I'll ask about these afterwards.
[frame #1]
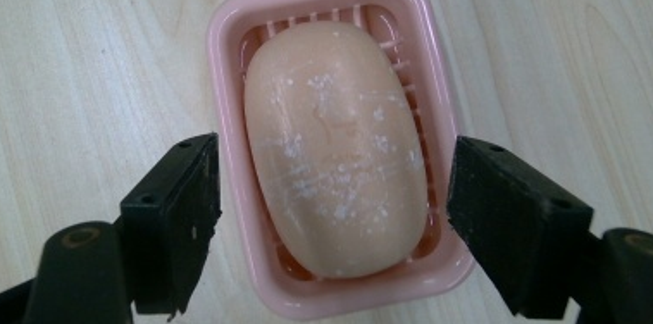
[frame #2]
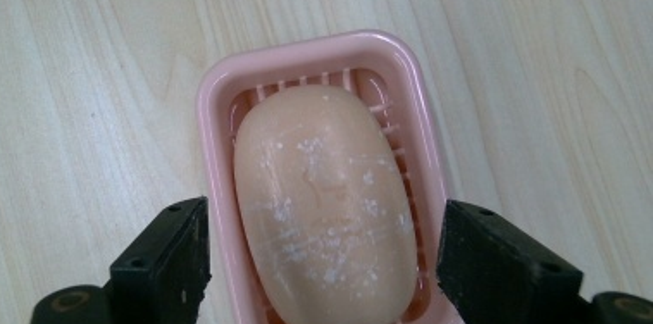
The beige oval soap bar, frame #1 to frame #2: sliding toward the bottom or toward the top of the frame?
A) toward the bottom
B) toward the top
A) toward the bottom
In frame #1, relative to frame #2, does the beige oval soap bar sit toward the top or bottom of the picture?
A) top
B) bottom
A) top
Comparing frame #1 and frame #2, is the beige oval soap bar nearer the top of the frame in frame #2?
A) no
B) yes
A) no
